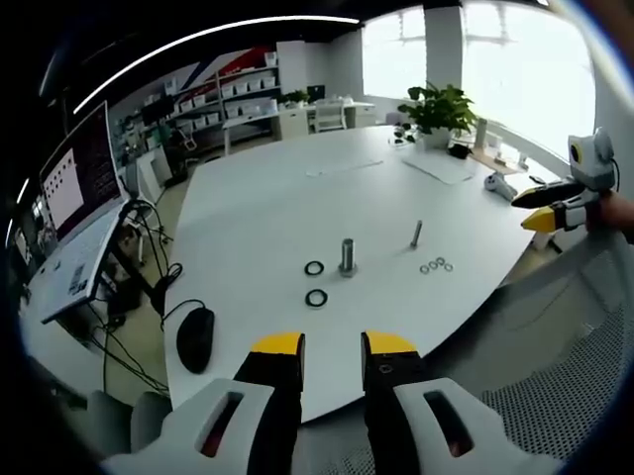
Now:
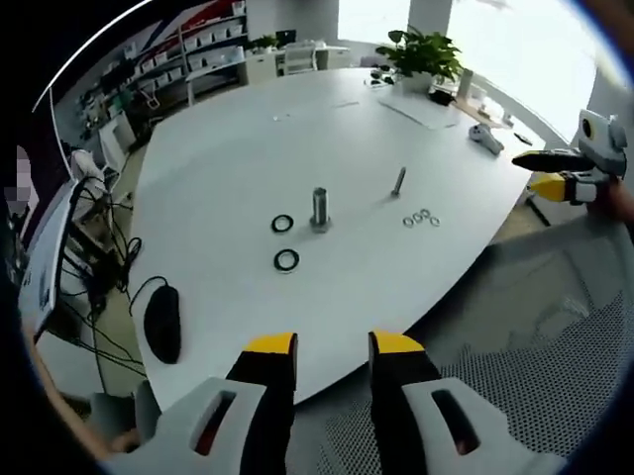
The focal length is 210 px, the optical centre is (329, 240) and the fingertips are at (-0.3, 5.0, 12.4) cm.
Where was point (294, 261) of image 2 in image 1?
[323, 300]
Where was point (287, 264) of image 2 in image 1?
[317, 302]
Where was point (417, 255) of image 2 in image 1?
[431, 297]
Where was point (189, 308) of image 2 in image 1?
[223, 328]
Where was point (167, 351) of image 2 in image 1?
[196, 363]
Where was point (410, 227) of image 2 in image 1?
[426, 273]
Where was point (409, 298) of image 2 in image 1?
[422, 333]
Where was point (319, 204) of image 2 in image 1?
[347, 252]
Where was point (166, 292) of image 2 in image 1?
[203, 313]
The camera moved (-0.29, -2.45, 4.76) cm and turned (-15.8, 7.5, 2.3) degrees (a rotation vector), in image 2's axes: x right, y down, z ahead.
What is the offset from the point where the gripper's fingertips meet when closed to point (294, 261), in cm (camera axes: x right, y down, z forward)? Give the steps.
In image 1: (323, 300)
Lens distortion: too large to triangulate
Estimated depth ≈ 28.3 cm
Right of the camera = (x - centre x) * depth / focal length = (294 - 329) * 28.3 / 210 = -4.7 cm
Down from the camera = (y - centre y) * depth / focal length = (261 - 240) * 28.3 / 210 = 2.8 cm
Offset = (right, down, depth) - fingertips = (-4.7, 2.8, 28.3) - (-0.3, 5.0, 12.4) = (-4.4, -2.2, 15.9) cm
Between the fingers? no
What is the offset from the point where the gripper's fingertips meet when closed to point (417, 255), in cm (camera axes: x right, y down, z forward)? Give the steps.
In image 1: (431, 297)
Lens distortion: too large to triangulate
Estimated depth ≈ 29.1 cm
Right of the camera ≈ 13.1 cm
Down from the camera ≈ 2.3 cm
Offset = (right, down, depth) - fingertips = (13.1, 2.3, 29.1) - (-0.3, 5.0, 12.4) = (13.4, -2.7, 16.7) cm
Between the fingers? no
